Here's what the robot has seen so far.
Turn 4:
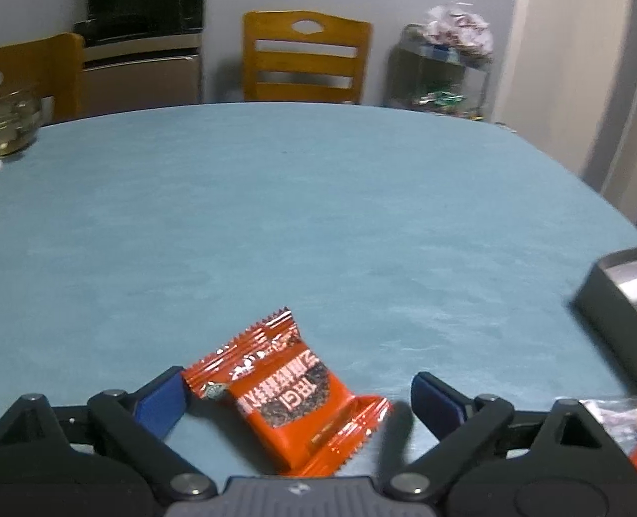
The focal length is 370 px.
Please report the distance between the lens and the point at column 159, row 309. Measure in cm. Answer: 18.3 cm
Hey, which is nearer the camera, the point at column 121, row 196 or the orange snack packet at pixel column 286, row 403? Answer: the orange snack packet at pixel column 286, row 403
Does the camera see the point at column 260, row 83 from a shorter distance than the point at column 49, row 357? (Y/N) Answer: N
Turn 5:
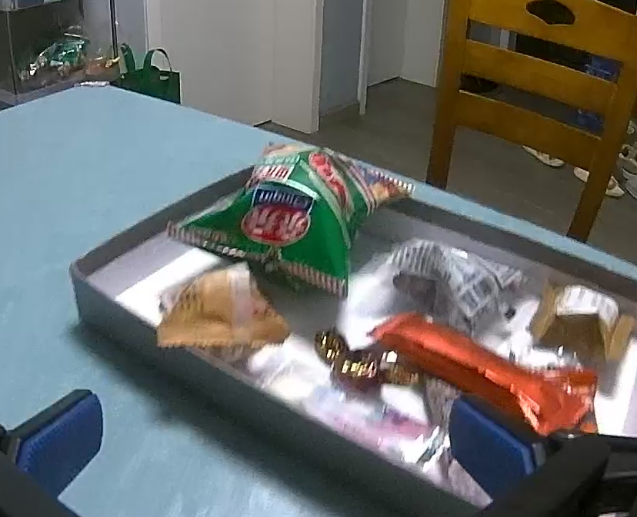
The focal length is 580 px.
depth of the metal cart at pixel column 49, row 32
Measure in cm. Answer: 133.0 cm
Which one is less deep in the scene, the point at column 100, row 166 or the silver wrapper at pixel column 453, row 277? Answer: the silver wrapper at pixel column 453, row 277
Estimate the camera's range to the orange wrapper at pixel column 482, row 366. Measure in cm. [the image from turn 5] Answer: 25.3 cm
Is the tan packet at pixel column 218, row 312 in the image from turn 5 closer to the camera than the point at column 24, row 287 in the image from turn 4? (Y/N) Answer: N
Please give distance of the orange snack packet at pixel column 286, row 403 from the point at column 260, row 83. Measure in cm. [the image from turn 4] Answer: 120.1 cm
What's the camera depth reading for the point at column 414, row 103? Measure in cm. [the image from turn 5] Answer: 311.7 cm
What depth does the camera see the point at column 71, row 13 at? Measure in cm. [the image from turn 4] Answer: 87.4 cm
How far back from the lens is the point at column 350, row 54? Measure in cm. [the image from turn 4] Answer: 121.2 cm
